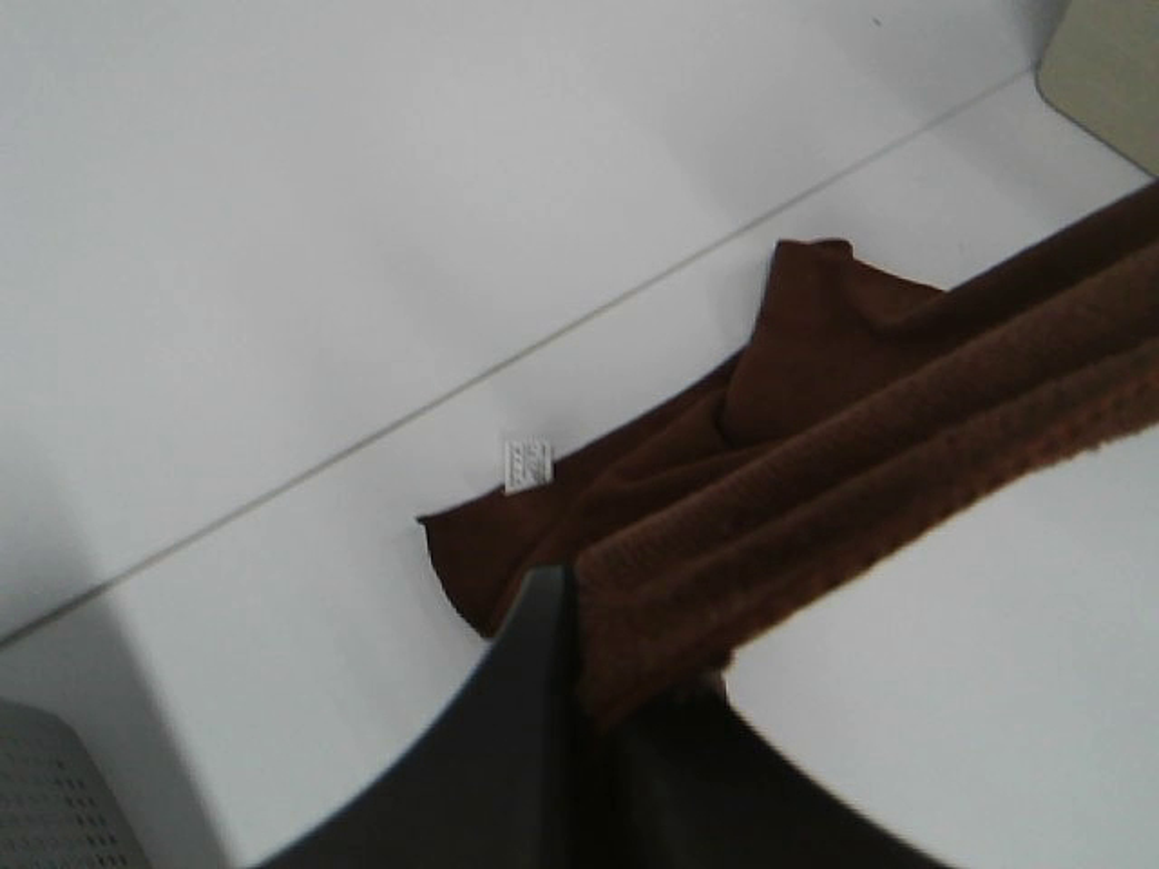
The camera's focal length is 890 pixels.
Q1. Grasp planning: width of the small white tag? In inches, please.
A1. 1.0

